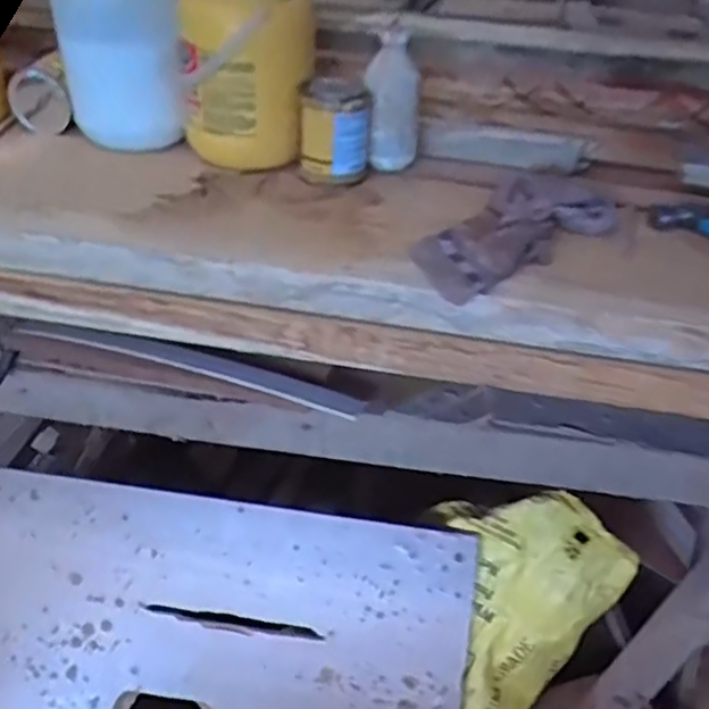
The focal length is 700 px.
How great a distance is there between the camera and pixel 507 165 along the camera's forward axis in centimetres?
92.4

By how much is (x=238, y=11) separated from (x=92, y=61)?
0.206 m

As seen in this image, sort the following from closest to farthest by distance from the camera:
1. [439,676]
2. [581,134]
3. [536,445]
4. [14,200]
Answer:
[14,200] < [536,445] < [581,134] < [439,676]

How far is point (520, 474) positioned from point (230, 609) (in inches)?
20.97

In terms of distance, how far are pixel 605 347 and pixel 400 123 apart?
39.4 cm

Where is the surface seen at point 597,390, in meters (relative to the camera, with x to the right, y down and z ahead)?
(0.234, 0.034, 0.677)

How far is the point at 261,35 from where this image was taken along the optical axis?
0.781 m

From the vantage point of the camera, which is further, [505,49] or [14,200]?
[505,49]

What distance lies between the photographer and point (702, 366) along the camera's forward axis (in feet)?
2.132

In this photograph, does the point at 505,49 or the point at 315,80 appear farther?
the point at 505,49

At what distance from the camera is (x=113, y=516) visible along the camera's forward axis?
1.139 meters

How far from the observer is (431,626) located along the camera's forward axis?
1.088 m

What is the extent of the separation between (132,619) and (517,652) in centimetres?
60.9

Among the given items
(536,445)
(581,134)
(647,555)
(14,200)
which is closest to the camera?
(14,200)

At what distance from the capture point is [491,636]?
1.086 metres

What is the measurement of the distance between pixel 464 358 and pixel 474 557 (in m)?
0.530

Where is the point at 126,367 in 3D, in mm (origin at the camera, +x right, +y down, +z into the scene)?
(-287, 16, 885)

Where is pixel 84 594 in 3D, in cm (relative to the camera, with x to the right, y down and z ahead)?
(-43.3, 38.6, 112.8)

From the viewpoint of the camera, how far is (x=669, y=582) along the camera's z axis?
133.9cm

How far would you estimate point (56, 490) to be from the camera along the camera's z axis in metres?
1.147

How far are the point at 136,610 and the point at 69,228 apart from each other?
66.7cm

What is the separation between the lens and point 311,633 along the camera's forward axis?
3.618 ft

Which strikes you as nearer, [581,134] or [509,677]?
[581,134]
